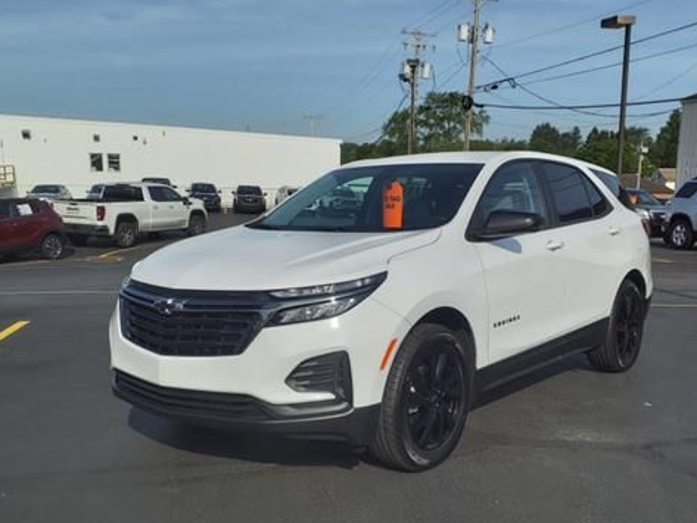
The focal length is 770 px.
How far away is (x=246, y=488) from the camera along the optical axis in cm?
400

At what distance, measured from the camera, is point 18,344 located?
24.1 ft

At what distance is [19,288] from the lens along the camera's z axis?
40.7 feet

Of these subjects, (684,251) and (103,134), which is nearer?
(684,251)

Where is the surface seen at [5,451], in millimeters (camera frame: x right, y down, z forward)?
(-2049, 1135, 4541)

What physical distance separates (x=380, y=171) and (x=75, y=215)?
1720 cm

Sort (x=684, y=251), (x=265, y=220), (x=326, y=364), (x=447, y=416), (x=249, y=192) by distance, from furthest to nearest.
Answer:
(x=249, y=192), (x=684, y=251), (x=265, y=220), (x=447, y=416), (x=326, y=364)

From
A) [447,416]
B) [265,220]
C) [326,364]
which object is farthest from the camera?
[265,220]

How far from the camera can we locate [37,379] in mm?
6127

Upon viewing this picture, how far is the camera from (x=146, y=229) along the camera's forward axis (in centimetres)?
2238

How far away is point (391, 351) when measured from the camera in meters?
3.80

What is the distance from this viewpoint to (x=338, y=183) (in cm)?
552

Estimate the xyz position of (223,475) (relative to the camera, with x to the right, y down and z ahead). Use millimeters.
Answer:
(-691, 1178, 4177)

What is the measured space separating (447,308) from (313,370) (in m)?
0.92

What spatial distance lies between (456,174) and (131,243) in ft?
59.8

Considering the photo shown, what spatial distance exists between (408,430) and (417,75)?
49.5 meters

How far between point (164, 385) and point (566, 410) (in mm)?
2932

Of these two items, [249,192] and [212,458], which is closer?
[212,458]

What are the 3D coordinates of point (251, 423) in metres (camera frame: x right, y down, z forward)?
(-0.47, 0.78, 3.66)

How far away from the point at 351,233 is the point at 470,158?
114 cm

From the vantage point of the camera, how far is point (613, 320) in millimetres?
6049

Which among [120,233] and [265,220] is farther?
[120,233]

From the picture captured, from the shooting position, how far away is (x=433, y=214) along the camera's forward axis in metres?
4.62
